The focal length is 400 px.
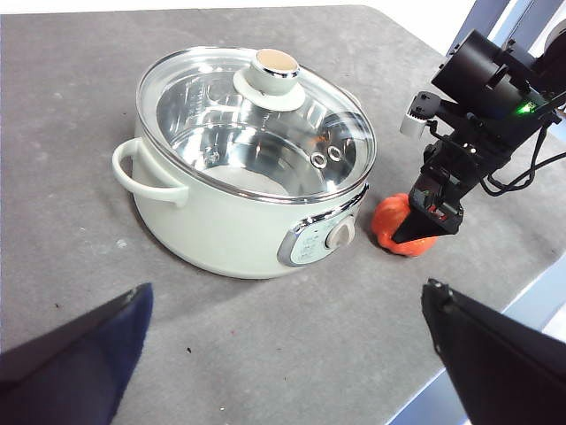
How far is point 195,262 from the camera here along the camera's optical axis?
410 mm

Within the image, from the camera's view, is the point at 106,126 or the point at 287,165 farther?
the point at 106,126

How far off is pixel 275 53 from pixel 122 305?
31.5 centimetres

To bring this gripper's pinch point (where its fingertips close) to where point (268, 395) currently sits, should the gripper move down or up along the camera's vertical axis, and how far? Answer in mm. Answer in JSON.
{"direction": "down", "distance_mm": 137}

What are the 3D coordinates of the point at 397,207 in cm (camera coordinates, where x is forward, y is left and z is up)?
(48.8, -13.1, 0.7)

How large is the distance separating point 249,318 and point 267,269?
0.174ft

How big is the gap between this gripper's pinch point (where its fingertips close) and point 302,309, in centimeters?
30.5

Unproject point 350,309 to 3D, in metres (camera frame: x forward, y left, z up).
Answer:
(0.443, -0.067, -0.106)

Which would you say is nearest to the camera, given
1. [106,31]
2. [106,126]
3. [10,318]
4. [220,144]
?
[10,318]

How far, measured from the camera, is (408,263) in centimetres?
51.2

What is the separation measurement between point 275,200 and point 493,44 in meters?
0.233

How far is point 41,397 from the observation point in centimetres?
8.0

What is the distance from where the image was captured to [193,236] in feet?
1.253

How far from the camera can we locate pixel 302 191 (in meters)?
0.482

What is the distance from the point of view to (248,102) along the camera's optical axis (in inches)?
15.17

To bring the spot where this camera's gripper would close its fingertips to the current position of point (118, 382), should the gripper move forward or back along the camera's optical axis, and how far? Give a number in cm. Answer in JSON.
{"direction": "back", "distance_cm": 2.4}

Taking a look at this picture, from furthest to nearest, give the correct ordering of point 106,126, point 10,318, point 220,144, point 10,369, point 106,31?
point 106,31
point 106,126
point 220,144
point 10,318
point 10,369

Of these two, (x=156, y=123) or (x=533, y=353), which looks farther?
(x=156, y=123)

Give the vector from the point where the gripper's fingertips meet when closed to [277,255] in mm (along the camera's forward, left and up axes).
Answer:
(250, 12, -14)

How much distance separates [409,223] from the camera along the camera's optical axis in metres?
0.466

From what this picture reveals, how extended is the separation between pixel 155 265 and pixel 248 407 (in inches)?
6.87

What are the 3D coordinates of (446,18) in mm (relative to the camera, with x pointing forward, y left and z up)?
(1411, -547, 681)

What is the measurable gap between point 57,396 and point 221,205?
262mm

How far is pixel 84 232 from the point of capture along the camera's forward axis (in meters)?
0.432

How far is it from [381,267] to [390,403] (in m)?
0.159

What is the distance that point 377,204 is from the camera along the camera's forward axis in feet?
1.868

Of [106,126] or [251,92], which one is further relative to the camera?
[106,126]
